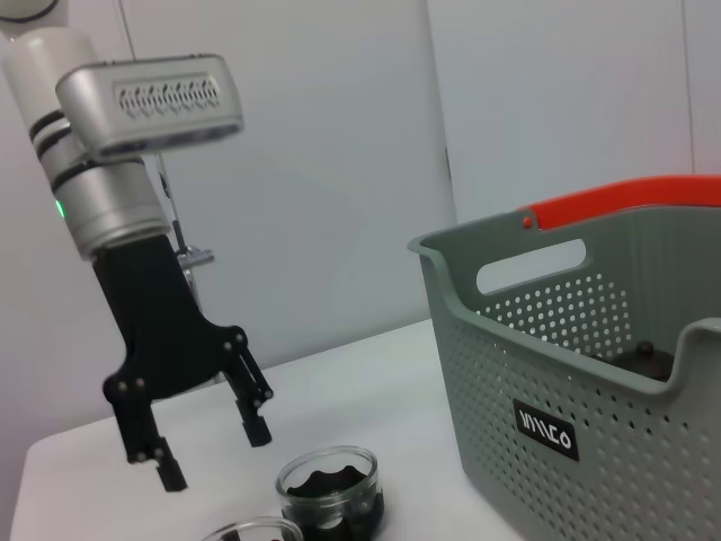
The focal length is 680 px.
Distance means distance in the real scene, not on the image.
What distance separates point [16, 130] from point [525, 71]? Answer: about 22.3 in
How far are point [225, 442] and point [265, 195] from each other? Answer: about 12.6 in
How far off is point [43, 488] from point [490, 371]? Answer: about 19.4 in
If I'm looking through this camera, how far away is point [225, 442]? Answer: about 27.7 in
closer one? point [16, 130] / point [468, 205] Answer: point [16, 130]
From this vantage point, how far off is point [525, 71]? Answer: about 29.8 in
